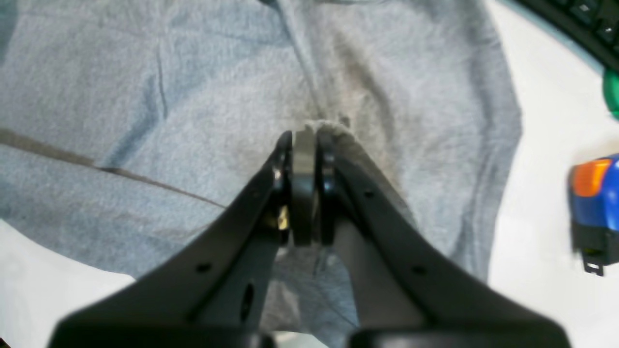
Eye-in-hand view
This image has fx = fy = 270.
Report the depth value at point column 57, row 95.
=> 29.1 cm
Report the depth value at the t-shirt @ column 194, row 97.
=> 26.6 cm
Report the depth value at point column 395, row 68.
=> 23.1 cm
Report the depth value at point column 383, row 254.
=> 6.1 cm
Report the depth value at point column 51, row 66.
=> 29.3 cm
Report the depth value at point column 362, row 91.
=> 23.6 cm
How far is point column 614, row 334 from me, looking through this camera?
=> 20.9 cm
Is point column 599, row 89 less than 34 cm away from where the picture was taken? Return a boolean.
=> true
